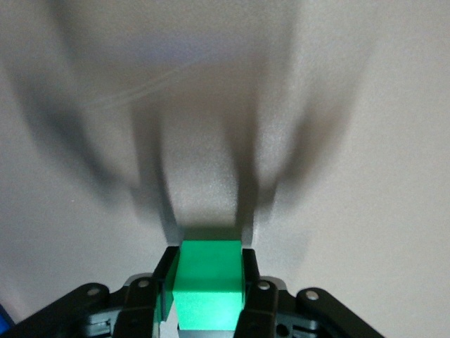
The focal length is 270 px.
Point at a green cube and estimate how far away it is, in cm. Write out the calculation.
Location: (209, 282)
Edge pixels: (173, 285), (243, 285)
Size in the image = 243 - 173 = 70 px
Actual size: about 3.3 cm
Depth = focal length * actual size / size in the image = 270 * 3.3 / 70 = 12.7 cm
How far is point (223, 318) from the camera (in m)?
0.134
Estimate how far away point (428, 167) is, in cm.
13.1
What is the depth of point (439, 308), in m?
0.196
